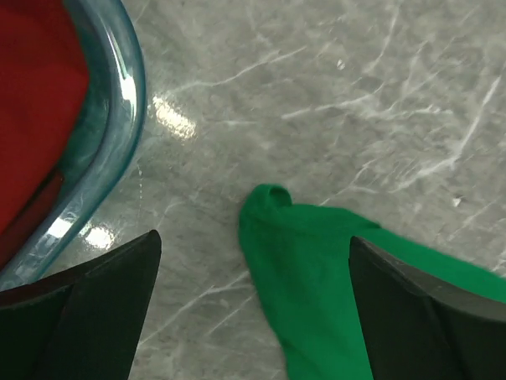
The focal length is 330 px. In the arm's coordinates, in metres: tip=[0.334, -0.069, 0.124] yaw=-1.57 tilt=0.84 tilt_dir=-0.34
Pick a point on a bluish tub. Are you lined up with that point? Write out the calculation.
Bluish tub: at (126, 92)
Spot straight below the gripper: (211, 212)
Offset right in the picture ~ -0.054 m
Offset up in the picture ~ 0.068 m
Picture right, in the arm's axes = (cos(yaw), sin(yaw)) = (cos(-1.57), sin(-1.57)) = (0.001, -1.000)
Picture up, in the arm's axes = (-sin(yaw), cos(yaw)) = (1.000, 0.001)
Move = offset right * picture right + offset up * picture up = -0.054 * (0.001, -1.000) + 0.068 * (1.000, 0.001) = (0.068, 0.054) m
Target = tip + move = (0.334, -0.069) + (0.068, 0.054) = (0.402, -0.015) m
Distance to move = sqrt(0.068**2 + 0.054**2) = 0.087 m
Lined up (within 0.02 m)? 0.087 >= 0.02, so no
